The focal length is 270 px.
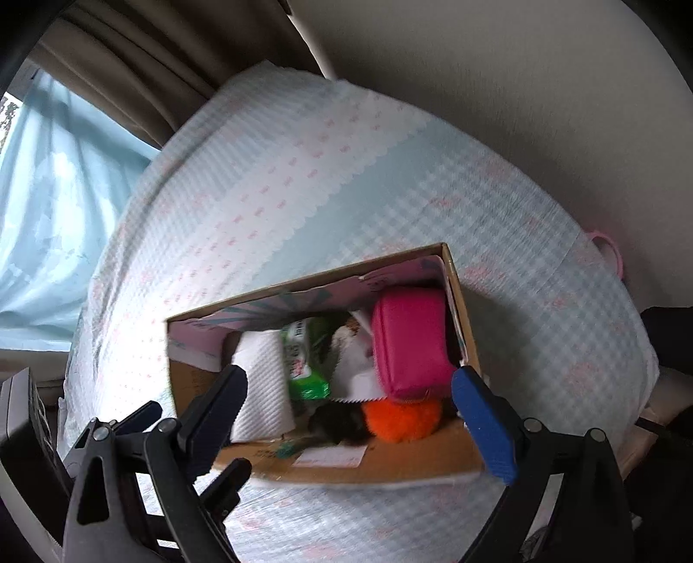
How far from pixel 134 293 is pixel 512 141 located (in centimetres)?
79.3

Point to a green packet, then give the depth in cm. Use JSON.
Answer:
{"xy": [302, 359], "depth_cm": 21.9}

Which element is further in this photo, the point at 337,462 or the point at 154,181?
the point at 154,181

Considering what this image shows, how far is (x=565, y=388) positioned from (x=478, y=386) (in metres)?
0.21

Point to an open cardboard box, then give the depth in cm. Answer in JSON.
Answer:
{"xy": [302, 282], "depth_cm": 20.0}

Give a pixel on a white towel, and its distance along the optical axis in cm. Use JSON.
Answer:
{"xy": [259, 385], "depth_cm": 19.8}

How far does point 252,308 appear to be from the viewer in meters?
0.23

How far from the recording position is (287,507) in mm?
263

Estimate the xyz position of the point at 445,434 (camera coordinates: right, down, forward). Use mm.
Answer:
(80, 113, 185)

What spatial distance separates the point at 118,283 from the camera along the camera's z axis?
482 mm

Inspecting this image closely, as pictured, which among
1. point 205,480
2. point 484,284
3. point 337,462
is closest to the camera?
point 337,462

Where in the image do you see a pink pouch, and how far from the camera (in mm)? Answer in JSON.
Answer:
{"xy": [412, 341], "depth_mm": 185}

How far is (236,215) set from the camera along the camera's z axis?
1.209 ft

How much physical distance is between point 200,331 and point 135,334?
0.32 meters

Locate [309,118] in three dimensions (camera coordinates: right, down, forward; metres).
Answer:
(-0.060, -0.289, 0.361)

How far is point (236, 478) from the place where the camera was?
105mm

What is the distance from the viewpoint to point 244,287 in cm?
33.9

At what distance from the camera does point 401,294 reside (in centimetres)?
20.2

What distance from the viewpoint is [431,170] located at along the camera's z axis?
284 millimetres

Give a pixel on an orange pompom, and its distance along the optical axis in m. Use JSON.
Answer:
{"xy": [402, 418], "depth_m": 0.187}

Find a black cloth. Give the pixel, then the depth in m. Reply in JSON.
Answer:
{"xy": [341, 425], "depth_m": 0.224}

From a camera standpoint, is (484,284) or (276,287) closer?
(276,287)

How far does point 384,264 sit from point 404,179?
0.17 m
